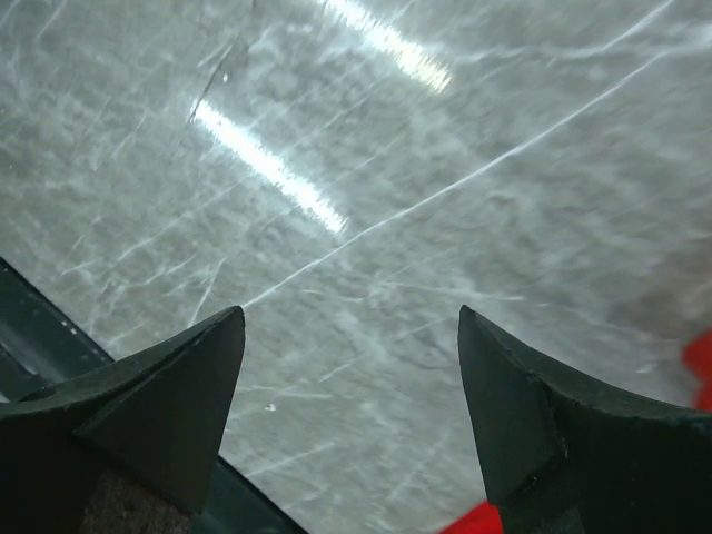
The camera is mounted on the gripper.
Between the point at <516, 71> and the point at <328, 348>, which is at greater depth?
(A) the point at <328, 348> (B) the point at <516, 71>
(A)

Identify whichever of the point at <403, 476> and the point at <661, 296> lies farther from the camera.
(A) the point at <403, 476> (B) the point at <661, 296>
(A)

Give the depth of the point at <412, 432> relative to the camera.
(A) 0.638m (B) 0.316m (C) 1.290m
(B)

is the camera less than 0.18m away from the point at <139, 48>
(A) No (B) Yes
(A)

Tell me how far into the scene the point at <389, 347> sits, measured from the camera.
(A) 0.164m (B) 0.088m (C) 0.306m (D) 0.047m
(C)

